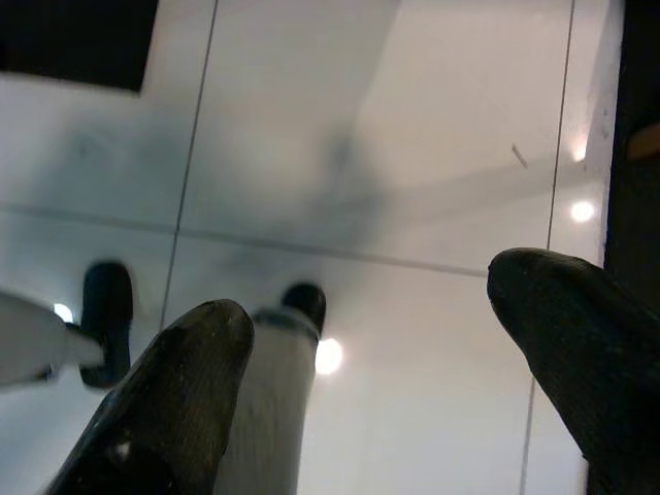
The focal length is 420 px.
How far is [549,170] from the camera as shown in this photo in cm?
64.3

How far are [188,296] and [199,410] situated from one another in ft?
1.857

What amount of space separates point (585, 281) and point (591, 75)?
752 millimetres

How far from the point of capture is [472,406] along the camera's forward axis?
609 millimetres

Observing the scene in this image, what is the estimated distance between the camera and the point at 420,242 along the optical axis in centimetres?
62.3

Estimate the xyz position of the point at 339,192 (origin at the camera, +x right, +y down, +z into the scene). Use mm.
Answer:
(13, -73, 625)

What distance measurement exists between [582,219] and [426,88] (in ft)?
1.020

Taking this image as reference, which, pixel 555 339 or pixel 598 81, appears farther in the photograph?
pixel 598 81

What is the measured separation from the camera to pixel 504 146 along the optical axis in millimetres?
642

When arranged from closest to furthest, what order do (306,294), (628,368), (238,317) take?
(628,368) → (238,317) → (306,294)

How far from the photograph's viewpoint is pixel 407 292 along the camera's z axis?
0.615 metres

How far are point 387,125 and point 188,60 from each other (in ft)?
1.046

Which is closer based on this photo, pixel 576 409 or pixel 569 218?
pixel 576 409

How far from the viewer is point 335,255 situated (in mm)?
615

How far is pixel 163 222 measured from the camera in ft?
2.002

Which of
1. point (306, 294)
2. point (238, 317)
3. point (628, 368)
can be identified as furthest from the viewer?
point (306, 294)

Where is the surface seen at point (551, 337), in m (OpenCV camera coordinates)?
(0.041, 0.018, 0.077)

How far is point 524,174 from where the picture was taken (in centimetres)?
63.9

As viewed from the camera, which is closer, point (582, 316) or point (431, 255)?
point (582, 316)

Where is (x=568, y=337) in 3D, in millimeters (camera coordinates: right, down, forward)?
(41, 17, 72)

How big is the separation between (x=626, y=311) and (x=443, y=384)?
0.588 metres

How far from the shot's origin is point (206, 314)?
0.089 meters

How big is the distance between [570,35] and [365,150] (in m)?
0.389
